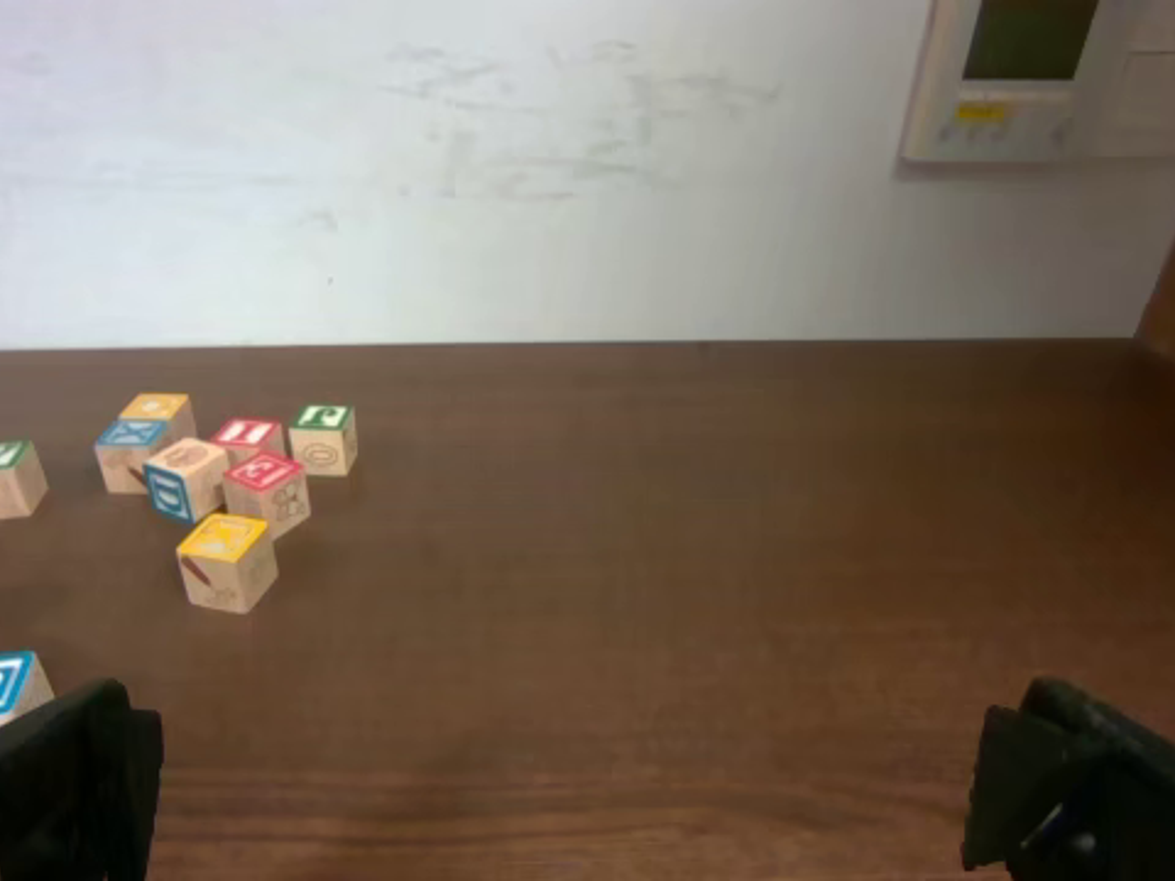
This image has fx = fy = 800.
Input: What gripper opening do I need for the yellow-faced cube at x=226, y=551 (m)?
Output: My estimate is 0.041 metres.
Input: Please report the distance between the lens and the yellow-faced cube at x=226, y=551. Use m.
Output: It's about 0.349 metres away.
